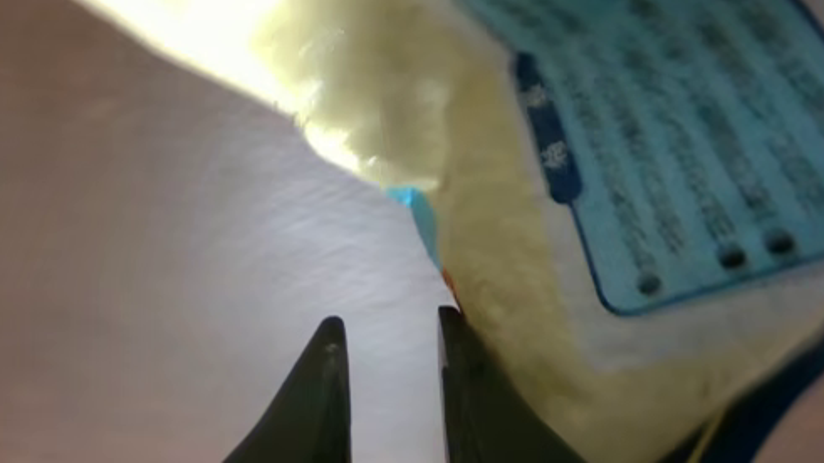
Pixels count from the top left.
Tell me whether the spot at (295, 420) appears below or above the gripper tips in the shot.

below

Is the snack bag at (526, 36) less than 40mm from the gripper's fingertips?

no

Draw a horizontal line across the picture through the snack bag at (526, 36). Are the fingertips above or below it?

below

